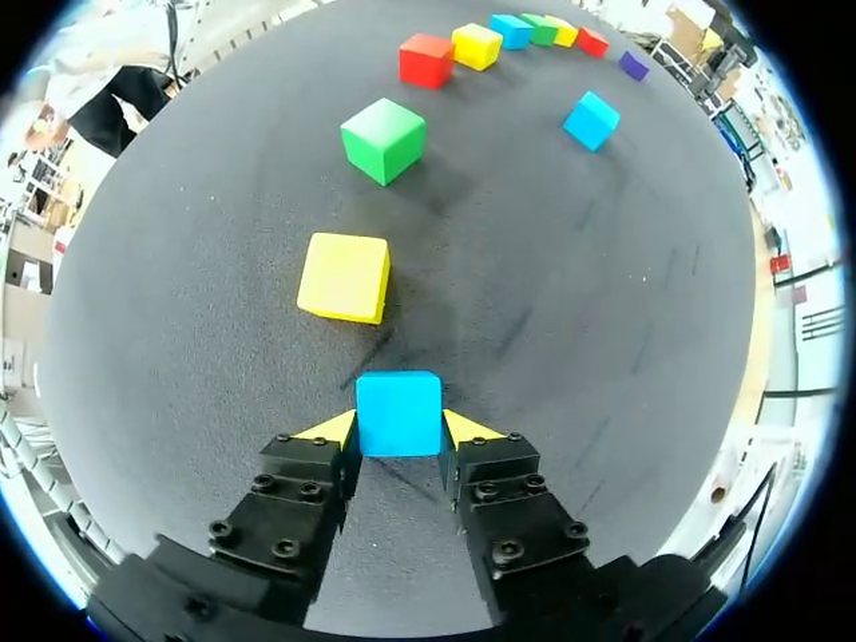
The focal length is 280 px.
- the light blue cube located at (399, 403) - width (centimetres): 3
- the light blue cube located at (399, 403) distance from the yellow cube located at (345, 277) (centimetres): 5
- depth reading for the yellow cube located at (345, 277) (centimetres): 10
